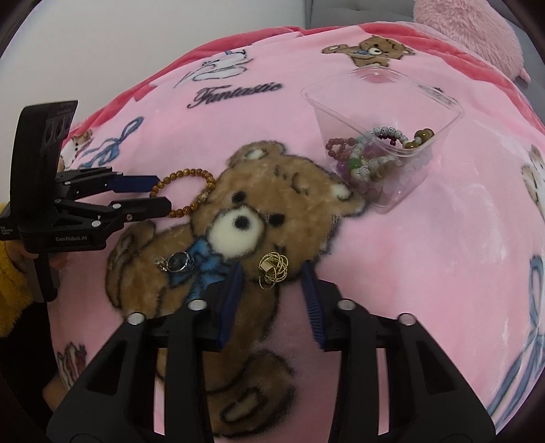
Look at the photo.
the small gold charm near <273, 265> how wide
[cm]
about 1.7 centimetres

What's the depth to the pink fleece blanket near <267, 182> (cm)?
about 17.1 centimetres

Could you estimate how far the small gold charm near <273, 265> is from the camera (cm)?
about 12.7 centimetres

